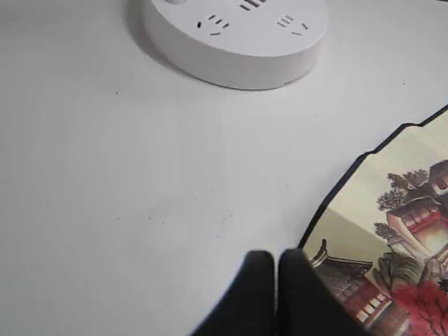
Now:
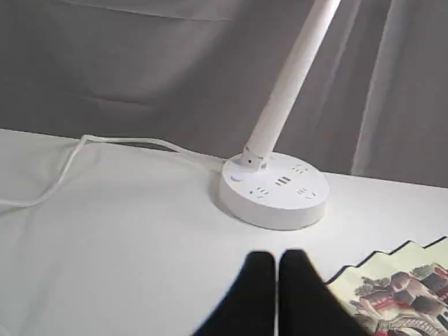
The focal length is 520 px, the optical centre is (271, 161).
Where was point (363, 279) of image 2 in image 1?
[390, 179]
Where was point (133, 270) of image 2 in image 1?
out of view
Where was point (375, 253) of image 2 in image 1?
[405, 127]
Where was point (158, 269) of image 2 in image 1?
[33, 181]
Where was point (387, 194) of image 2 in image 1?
[409, 19]
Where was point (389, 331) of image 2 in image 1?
[443, 282]
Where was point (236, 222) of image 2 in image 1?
[176, 77]
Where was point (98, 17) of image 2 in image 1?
out of view
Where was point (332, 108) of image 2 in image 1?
out of view
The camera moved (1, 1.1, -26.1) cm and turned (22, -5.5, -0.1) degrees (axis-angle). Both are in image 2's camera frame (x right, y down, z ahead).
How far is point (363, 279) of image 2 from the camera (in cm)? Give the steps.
Same point in image 1: (390, 179)
Lens distortion: small
With the camera's turn undone = (390, 179) rotated by (-22, 5.5, 0.1) degrees = (459, 397)
Shift in y = 397 - 279 = 118 px
Pixels from centre = 397 - 161 = 236 px
Depth = (focal length * move down - pixels from centre * move ahead) / shift = (520 * 1.1 - 236 * (-26.1)) / 118 = (572 - (-6159.6)) / 118 = 6731.6 / 118 = 57.0 cm
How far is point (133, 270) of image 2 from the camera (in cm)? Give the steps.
Same point in image 1: out of view, so can't triangulate
Depth ~ 53.1 cm
